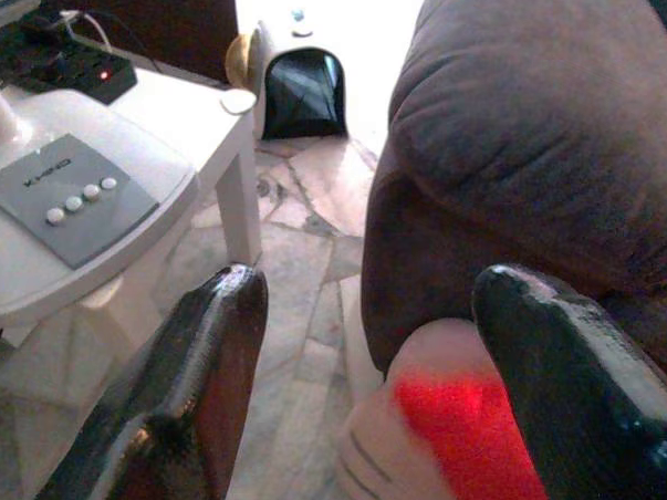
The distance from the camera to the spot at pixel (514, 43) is 298mm.
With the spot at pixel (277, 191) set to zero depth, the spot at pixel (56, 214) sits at -593mm.
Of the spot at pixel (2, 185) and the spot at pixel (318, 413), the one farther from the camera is the spot at pixel (318, 413).
